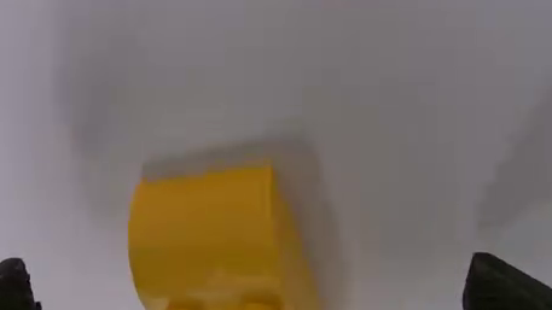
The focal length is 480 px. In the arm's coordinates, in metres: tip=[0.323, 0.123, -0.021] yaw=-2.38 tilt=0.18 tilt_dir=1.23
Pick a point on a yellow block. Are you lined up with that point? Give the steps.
Yellow block: pixel (224, 280)
Spot straight below the gripper: (248, 283)
Offset right in the picture ≈ -0.004 m
Offset up in the picture ≈ 0.005 m
Picture right, in the arm's axes = (cos(yaw), sin(yaw)) = (cos(-2.38), sin(-2.38)) = (-0.724, -0.690)
Picture up, in the arm's axes = (-sin(yaw), cos(yaw)) = (0.690, -0.724)
Move = offset right × picture right + offset up × picture up = -0.004 × (-0.724, -0.690) + 0.005 × (0.690, -0.724) = (0.006, -0.001) m
Target = tip + move = (0.323, 0.123) + (0.006, -0.001) = (0.329, 0.122) m
Length of the move = √(0.006² + (-0.001)²) = 0.006 m
Lined up (within 0.02 m)? 0.006 < 0.02, so yes
